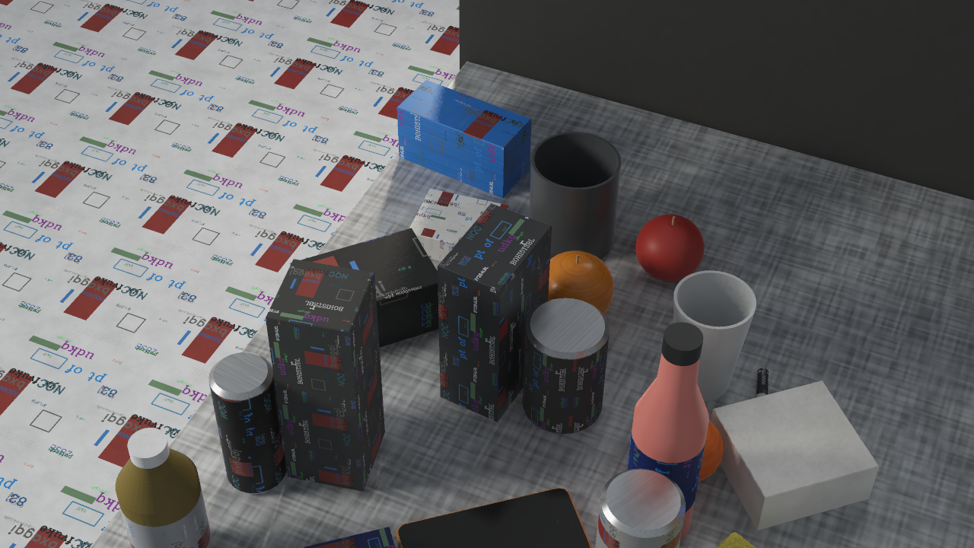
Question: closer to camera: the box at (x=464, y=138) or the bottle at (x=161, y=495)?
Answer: The bottle

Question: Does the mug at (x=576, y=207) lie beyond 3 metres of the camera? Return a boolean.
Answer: False

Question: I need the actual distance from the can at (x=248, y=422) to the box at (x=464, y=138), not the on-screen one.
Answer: 0.46 metres

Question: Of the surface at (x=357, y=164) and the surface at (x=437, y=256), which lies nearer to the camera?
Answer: The surface at (x=437, y=256)

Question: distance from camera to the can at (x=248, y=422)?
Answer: 1.20 metres

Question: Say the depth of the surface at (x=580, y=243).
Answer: 1.46 metres

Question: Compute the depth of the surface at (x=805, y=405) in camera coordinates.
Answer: 1.29 metres

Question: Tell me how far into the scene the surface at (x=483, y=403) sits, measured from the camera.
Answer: 1.32 metres

